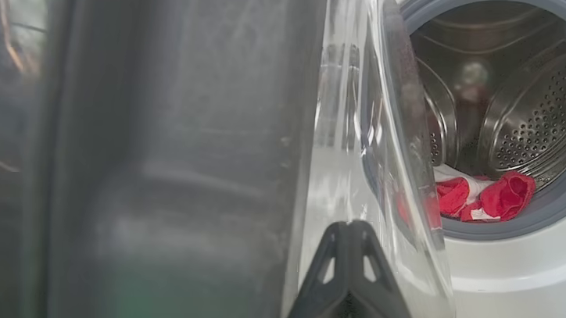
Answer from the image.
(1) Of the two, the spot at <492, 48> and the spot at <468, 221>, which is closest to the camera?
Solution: The spot at <468, 221>
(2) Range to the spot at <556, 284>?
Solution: 457 mm
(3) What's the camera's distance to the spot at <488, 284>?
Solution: 506 mm
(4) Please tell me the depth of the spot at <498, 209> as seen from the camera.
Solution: 503 mm
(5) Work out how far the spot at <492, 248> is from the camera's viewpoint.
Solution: 497 mm
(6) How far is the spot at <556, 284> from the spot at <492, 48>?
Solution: 478 mm
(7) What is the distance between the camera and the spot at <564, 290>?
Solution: 454 mm
